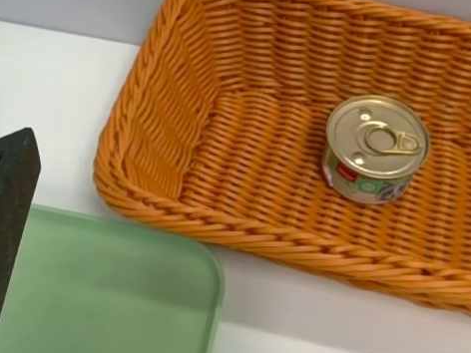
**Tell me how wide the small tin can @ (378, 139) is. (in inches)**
2.5

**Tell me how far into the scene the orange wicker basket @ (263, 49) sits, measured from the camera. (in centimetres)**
46.2

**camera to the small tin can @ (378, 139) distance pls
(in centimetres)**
42.1

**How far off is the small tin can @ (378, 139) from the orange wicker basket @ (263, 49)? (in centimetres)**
10.6

